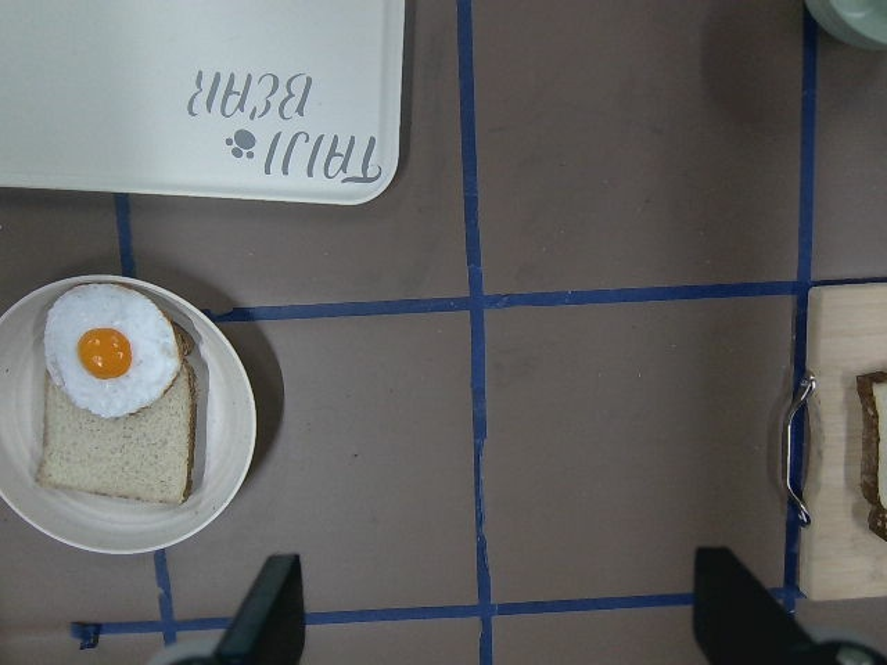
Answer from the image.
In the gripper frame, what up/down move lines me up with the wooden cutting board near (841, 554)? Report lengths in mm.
143 mm down
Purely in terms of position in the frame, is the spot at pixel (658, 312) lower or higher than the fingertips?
higher
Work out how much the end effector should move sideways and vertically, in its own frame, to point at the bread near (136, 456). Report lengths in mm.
230 mm left, 61 mm down
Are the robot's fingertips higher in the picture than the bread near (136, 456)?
nope
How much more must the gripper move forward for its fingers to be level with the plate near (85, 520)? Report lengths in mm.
around 295 mm
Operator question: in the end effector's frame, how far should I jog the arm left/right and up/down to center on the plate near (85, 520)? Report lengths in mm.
275 mm left, 112 mm down
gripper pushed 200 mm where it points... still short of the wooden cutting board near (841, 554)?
yep
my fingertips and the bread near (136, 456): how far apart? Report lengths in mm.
around 373 mm
